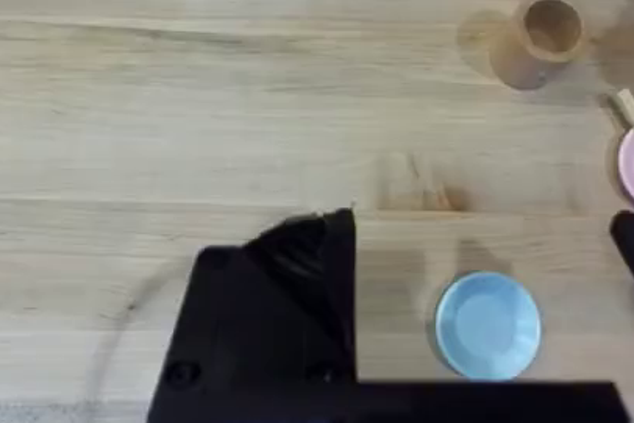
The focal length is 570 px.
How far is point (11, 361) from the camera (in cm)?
39.0
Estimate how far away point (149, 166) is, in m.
0.425
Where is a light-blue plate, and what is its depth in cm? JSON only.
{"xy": [487, 325], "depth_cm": 42.5}
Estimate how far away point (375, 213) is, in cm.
43.6
